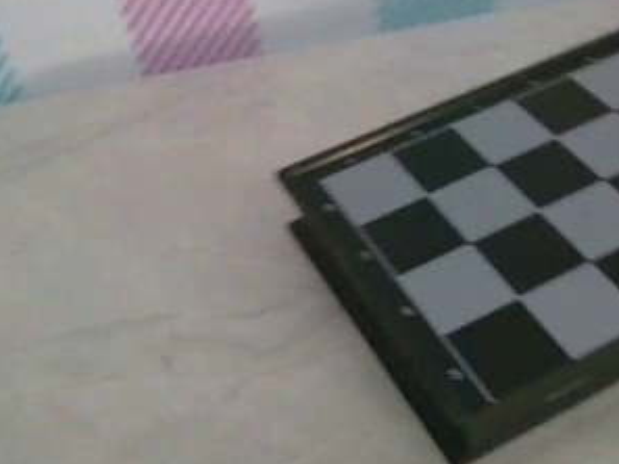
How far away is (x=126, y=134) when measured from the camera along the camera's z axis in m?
0.554

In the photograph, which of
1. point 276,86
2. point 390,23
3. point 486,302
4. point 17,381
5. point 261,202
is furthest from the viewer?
point 390,23

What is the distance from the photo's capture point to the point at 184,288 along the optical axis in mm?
450

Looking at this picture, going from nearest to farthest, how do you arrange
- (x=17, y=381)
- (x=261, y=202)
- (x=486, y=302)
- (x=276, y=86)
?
(x=486, y=302)
(x=17, y=381)
(x=261, y=202)
(x=276, y=86)

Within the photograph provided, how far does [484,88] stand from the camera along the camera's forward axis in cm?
47.1

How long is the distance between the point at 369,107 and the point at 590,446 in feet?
0.889

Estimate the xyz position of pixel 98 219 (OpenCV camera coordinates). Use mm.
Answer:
(-126, -7, 499)

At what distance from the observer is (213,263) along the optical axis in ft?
1.509

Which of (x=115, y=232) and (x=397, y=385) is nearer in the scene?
(x=397, y=385)

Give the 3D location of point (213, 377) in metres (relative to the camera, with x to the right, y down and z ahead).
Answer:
(-0.047, 0.073, 0.406)

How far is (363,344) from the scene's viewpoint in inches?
15.97

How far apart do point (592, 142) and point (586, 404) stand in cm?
14.2

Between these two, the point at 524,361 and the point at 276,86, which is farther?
the point at 276,86

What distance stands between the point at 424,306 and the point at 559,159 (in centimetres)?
11.9

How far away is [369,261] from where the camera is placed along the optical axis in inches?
15.34

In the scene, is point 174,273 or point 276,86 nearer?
point 174,273

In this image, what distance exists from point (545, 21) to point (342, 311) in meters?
0.287

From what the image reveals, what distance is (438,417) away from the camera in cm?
36.0

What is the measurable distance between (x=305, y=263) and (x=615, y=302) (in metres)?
0.168

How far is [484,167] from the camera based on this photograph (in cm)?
42.5

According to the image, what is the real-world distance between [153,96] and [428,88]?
0.625 ft

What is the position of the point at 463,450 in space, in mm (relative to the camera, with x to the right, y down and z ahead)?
(67, 94, 345)

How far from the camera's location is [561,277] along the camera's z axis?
0.367 meters
